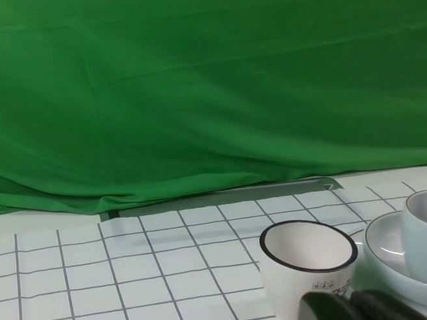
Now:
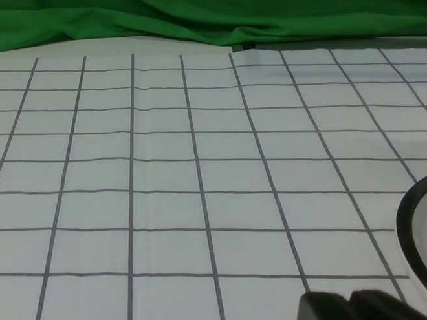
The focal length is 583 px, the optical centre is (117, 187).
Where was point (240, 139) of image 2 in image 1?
[113, 319]
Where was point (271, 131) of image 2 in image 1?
[137, 306]
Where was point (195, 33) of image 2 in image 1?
[68, 206]
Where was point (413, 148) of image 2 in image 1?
[247, 308]
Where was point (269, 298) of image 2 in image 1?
out of view
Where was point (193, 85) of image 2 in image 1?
[70, 262]
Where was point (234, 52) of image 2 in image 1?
[102, 221]
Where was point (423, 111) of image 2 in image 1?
[253, 267]
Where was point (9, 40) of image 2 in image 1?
out of view
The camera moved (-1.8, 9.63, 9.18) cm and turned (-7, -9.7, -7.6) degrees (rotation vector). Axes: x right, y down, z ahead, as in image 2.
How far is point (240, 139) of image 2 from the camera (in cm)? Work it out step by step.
Same point in image 1: (113, 319)
Lens distortion: small
Without the rotation = (113, 319) rotated by (7, 9.7, 7.6) degrees = (199, 252)
Disparity in y = 252 - 139 = 113 px
Pixels from centre = 252 - 187 = 65 px
Depth = (focal length * move down - pixels from centre * move ahead) / disparity = (583 * 9.63 - 65 * 9.18) / 113 = (5614.29 - 596.7) / 113 = 5017.59 / 113 = 44.4 cm
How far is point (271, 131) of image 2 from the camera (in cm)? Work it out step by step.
Same point in image 1: (137, 306)
Lens distortion: small
Without the rotation = (137, 306) rotated by (7, 9.7, 7.6) degrees = (225, 243)
Disparity in y = 243 - 131 = 112 px
Pixels from centre = 243 - 187 = 56 px
Depth = (focal length * move down - pixels from centre * move ahead) / disparity = (583 * 9.63 - 56 * 9.18) / 112 = (5614.29 - 514.08) / 112 = 5100.21 / 112 = 45.5 cm
